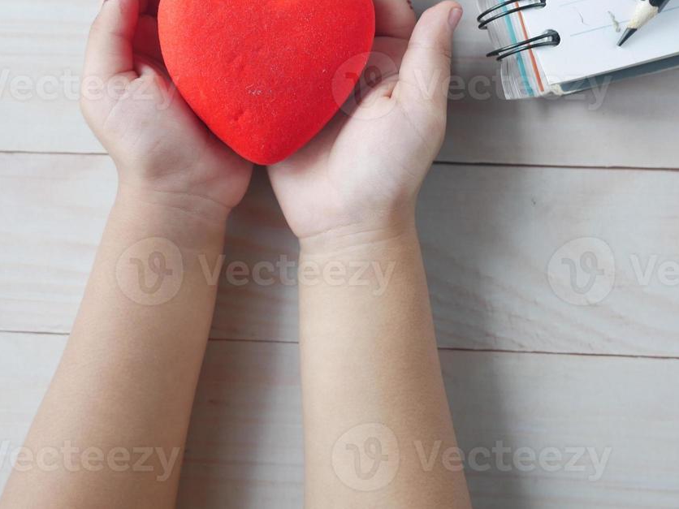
<question>Give me the range from the camera to the heart-shaped object seen at <266, 50>. I need it in inches. Reply in plain English.</question>
<answer>The range from the camera to the heart-shaped object seen at <266, 50> is 12.3 inches.</answer>
<question>What's the camera depth reading for the spot at pixel <460, 231>? I need it in inches. Reply in plain English.</question>
<answer>The z-distance from the camera to the spot at pixel <460, 231> is 13.9 inches.</answer>
<question>How far away does the spot at pixel <144, 166> sit from the point where this was shot? I need it in inches. Reply in plain English.</question>
<answer>The spot at pixel <144, 166> lies at roughly 13.1 inches from the camera.</answer>
<question>How far into the scene is the spot at pixel <521, 235>, counting from the camera? I need it in inches. Reply in plain English.</question>
<answer>In this image, the depth of the spot at pixel <521, 235> is roughly 13.9 inches.</answer>
<question>How far away from the viewer does the spot at pixel <337, 144> sit? I need it in inches. Reply in plain English.</question>
<answer>Seen from the camera, the spot at pixel <337, 144> lies at a depth of 13.1 inches.</answer>
<question>Between the spot at pixel <337, 144> and the heart-shaped object seen at <266, 50>, what's the distance? I need it in inches. Reply in plain English.</question>
<answer>A straight line from the spot at pixel <337, 144> to the heart-shaped object seen at <266, 50> would be 1.7 inches long.</answer>
<question>Tell me the distance between the spot at pixel <144, 166> and the spot at pixel <521, 235>. I need it in inches. Reply in plain English.</question>
<answer>The Euclidean distance from the spot at pixel <144, 166> to the spot at pixel <521, 235> measures 5.1 inches.</answer>
